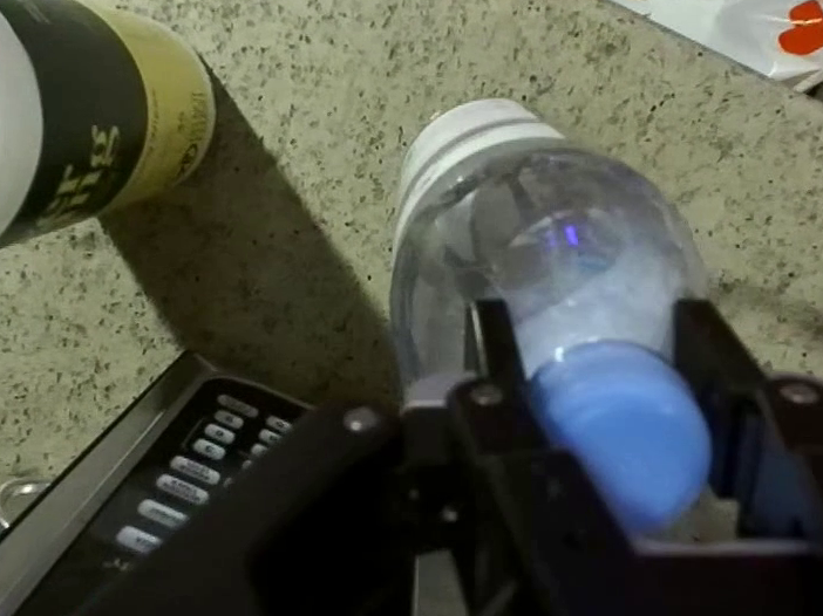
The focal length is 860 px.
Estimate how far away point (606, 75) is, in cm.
40.6
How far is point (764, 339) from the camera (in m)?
0.433
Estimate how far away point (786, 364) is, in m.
0.435
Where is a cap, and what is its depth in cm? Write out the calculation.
Position in the image: (611, 398)
Edge pixels: (568, 350), (691, 501)
Size in the image = sqrt((691 - 568)^2 + (501 - 350)^2) = 195 px
Actual size ≈ 3.2 cm
Distance from the camera = focal length * actual size / size in the image = 860 * 3.2 / 195 = 14.1 cm
